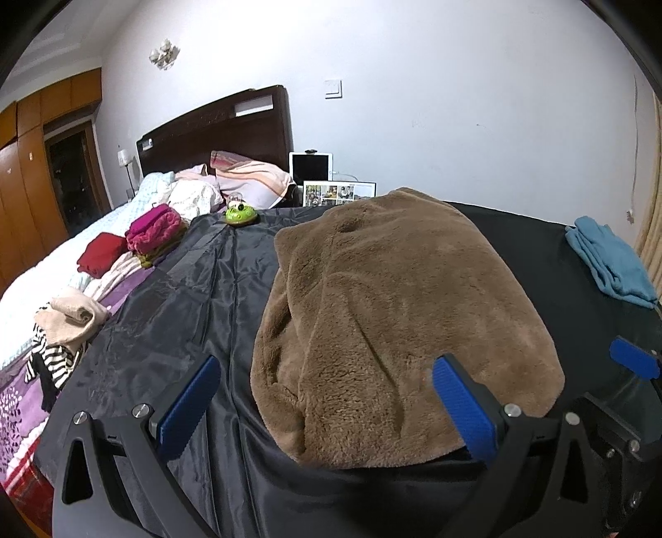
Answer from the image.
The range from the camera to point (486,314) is 16.8 cm.
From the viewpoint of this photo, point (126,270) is 81.9 cm away.
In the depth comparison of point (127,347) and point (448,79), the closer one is point (127,347).
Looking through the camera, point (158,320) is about 29.3 cm away.
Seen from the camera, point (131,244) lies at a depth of 83.8 cm.
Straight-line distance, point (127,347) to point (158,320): 6.0 cm.
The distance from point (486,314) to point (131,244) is 117.1 cm.
